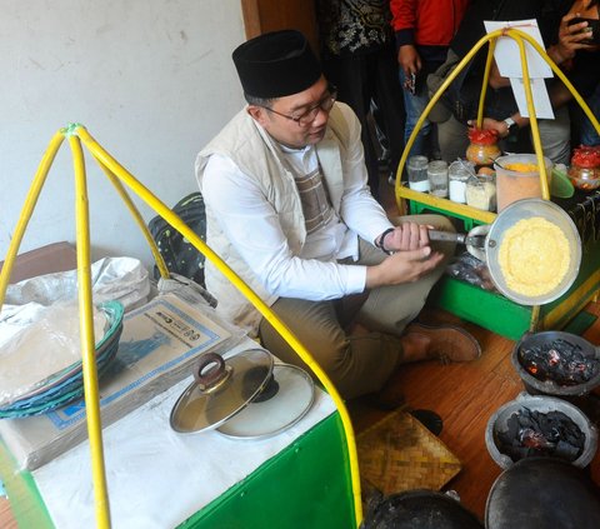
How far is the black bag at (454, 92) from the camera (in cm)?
195.4
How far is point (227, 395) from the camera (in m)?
0.839
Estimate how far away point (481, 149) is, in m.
1.649
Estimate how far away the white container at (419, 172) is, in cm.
174.2
